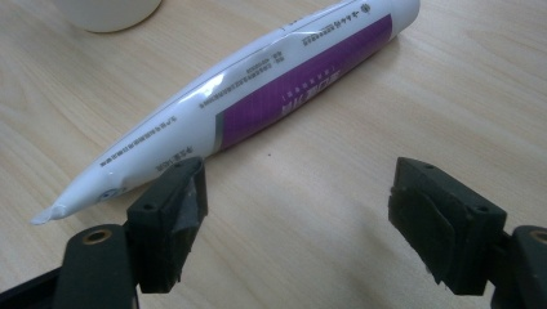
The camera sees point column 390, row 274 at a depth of 4.5 in.
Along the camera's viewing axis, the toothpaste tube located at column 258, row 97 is 5.0 in out.
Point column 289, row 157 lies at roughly 5.4 in from the camera.
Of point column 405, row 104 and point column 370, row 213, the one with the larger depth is point column 405, row 104.
